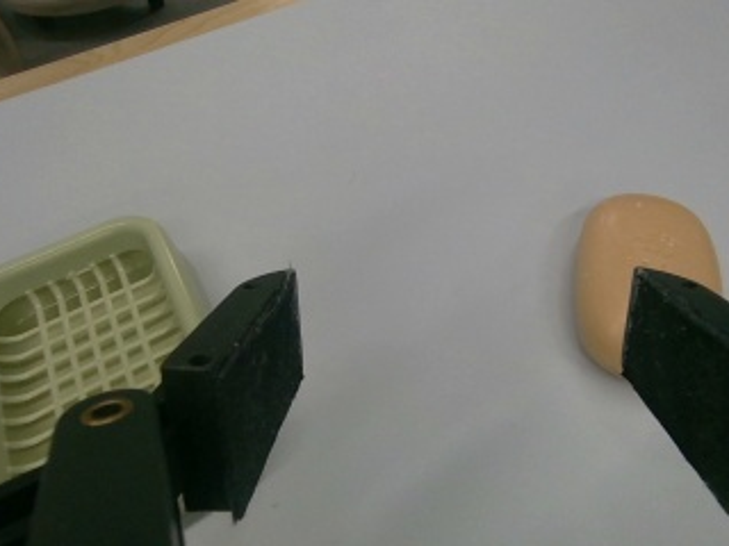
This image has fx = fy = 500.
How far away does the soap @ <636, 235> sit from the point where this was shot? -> About 0.197 meters
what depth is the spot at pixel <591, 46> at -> About 0.314 meters
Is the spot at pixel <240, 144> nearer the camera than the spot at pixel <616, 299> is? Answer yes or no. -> No
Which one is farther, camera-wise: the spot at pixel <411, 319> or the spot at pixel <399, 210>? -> The spot at pixel <399, 210>
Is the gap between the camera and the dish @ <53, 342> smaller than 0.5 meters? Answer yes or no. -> Yes
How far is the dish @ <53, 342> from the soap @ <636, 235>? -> About 0.242 meters
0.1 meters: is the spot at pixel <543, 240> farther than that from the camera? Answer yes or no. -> Yes
